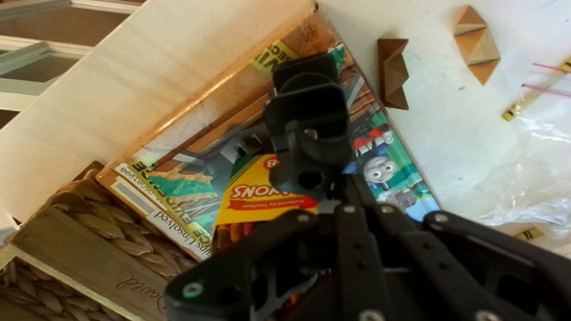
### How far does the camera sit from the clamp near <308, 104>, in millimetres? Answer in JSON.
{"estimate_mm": 183}

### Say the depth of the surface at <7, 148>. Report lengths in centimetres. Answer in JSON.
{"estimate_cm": 35.0}

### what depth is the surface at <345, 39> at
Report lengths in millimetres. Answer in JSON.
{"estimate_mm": 285}

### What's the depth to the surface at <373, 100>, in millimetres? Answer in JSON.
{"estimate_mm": 251}

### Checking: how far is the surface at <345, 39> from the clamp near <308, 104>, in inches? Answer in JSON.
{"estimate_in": 5.2}

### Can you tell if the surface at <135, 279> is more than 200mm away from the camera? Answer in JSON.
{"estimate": true}

